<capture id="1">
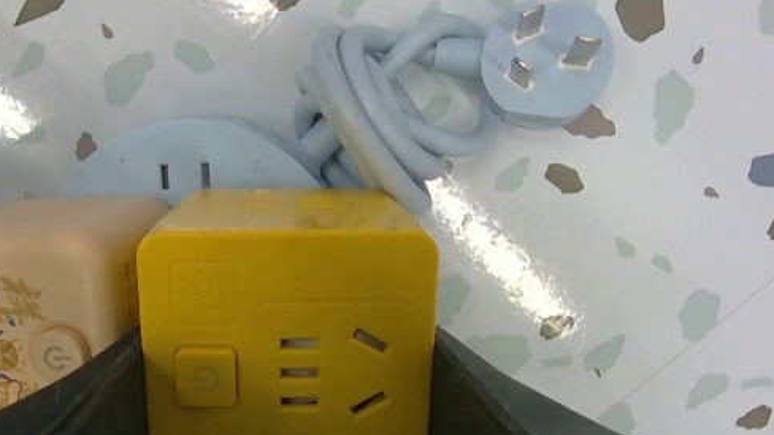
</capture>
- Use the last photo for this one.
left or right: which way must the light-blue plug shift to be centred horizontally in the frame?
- Left.
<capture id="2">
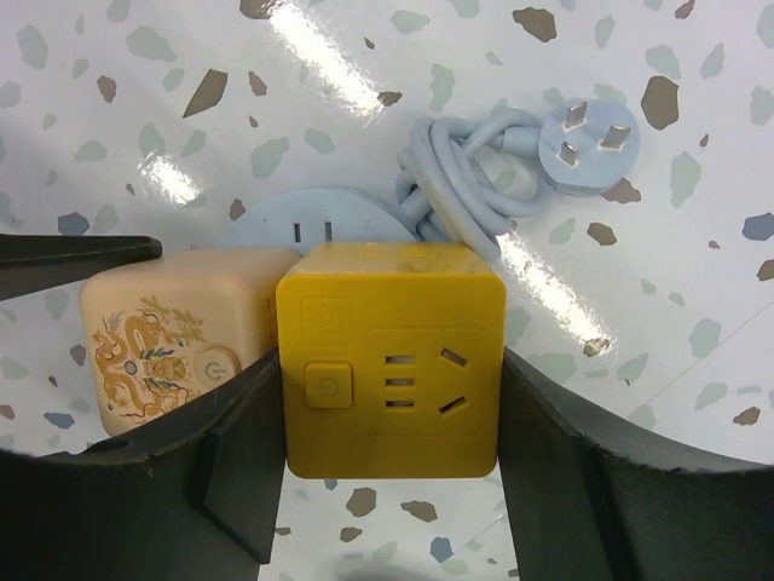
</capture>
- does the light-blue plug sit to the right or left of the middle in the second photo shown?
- Right.
